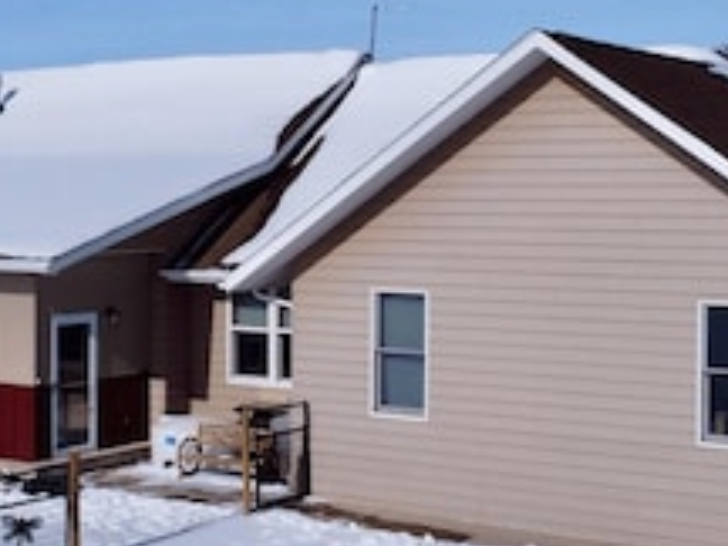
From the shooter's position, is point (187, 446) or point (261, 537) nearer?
point (261, 537)

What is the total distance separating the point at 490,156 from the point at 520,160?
15.1 inches

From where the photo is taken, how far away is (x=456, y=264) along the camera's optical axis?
18.0m

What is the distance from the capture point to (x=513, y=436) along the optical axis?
1758cm

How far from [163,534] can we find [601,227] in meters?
5.96

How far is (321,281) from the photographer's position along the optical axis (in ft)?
62.4

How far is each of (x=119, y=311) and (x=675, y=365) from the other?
29.7 feet

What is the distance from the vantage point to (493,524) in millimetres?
17667

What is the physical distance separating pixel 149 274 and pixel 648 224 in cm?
884

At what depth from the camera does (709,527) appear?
53.7ft

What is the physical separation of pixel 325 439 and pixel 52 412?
460cm

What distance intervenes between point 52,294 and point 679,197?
908cm

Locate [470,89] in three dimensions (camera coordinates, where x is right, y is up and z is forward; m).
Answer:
(1.17, 2.03, 17.12)

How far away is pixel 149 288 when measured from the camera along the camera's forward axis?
75.3 ft

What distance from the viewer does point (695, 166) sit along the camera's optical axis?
16.4 meters

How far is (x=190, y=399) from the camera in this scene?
23160 mm

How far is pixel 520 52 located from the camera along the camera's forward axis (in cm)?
1686

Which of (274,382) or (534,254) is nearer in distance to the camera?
(534,254)

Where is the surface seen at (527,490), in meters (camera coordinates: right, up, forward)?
(1.82, -2.43, 17.46)

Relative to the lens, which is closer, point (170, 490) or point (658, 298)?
point (658, 298)

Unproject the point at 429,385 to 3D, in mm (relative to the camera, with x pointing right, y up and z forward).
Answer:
(761, -1318, 18176)
